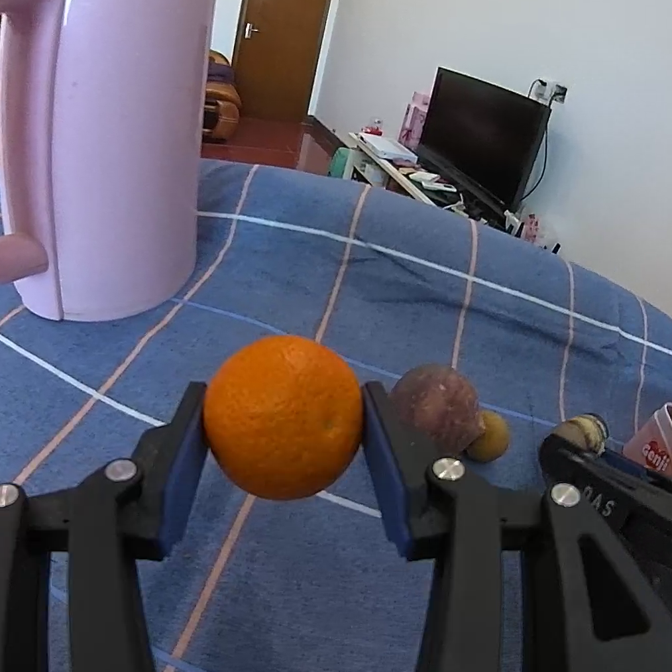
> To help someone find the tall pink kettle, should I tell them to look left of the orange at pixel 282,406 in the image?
yes
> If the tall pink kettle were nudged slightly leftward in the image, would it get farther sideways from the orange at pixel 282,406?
yes
